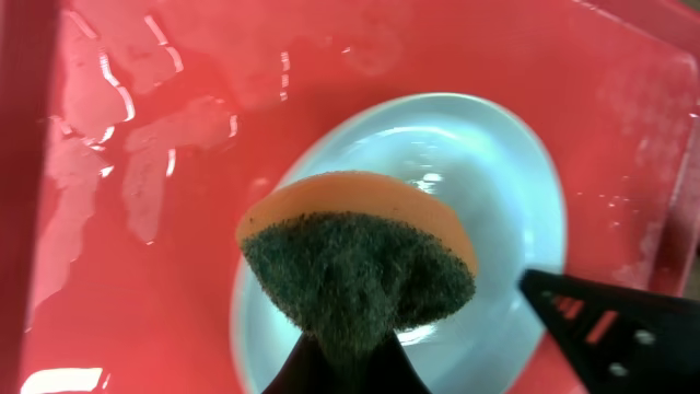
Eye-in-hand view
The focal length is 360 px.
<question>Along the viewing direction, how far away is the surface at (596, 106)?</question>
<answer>Maybe 9in.</answer>
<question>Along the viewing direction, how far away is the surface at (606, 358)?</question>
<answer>Maybe 7in.</answer>
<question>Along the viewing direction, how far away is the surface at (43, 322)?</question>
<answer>Maybe 6in.</answer>
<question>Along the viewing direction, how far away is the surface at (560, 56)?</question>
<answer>Maybe 8in.</answer>
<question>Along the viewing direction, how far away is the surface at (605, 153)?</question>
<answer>Maybe 9in.</answer>
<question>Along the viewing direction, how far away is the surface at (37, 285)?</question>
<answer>Maybe 6in.</answer>
